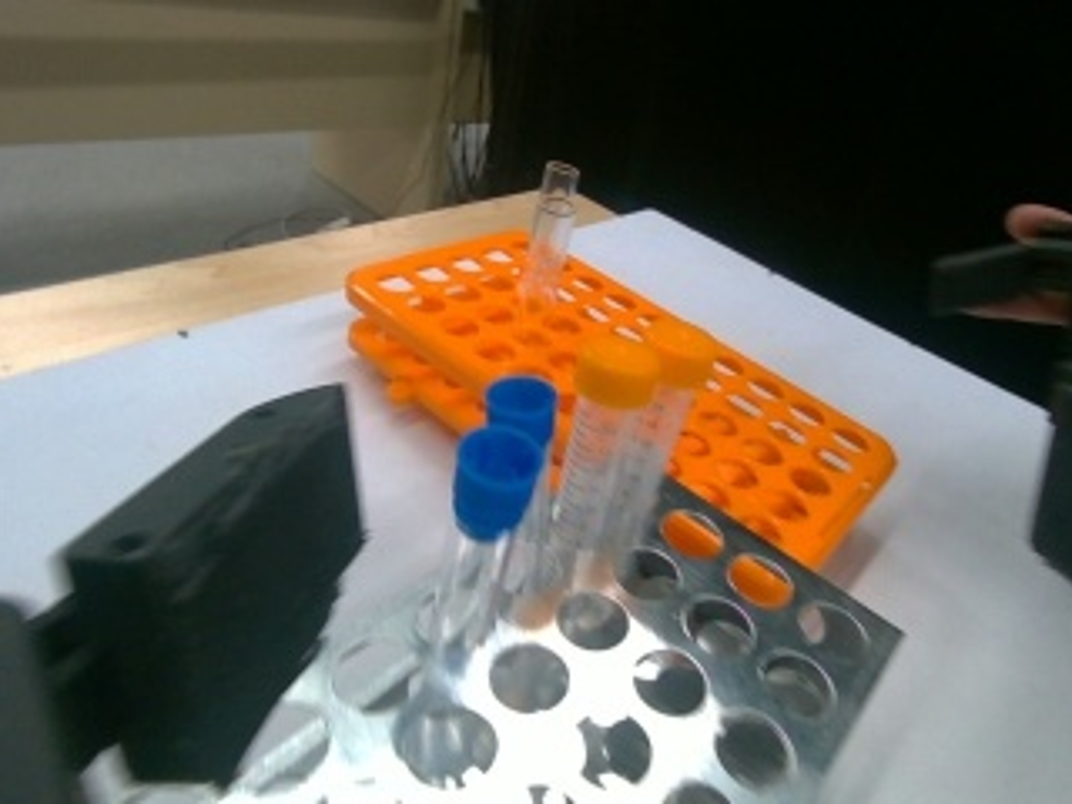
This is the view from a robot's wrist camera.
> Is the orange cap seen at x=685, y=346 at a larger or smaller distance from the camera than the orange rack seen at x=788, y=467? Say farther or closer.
closer
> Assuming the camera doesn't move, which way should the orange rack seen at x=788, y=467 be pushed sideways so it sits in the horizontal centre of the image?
left
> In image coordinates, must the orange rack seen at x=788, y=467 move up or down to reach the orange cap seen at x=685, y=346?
up
